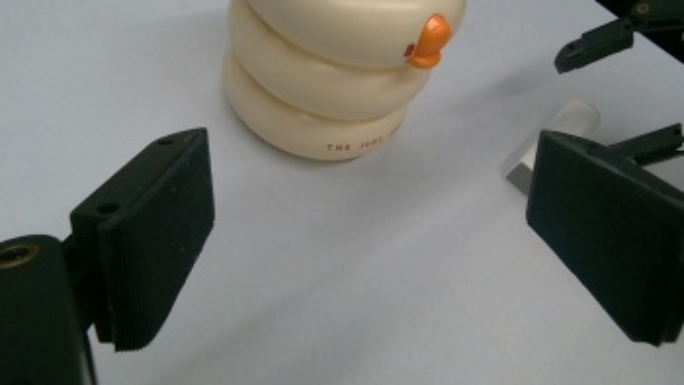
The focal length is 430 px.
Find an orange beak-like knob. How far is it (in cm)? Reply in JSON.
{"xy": [423, 55], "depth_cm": 16.8}
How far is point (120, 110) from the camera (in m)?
0.208
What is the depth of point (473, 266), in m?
0.213
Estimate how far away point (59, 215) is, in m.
0.170
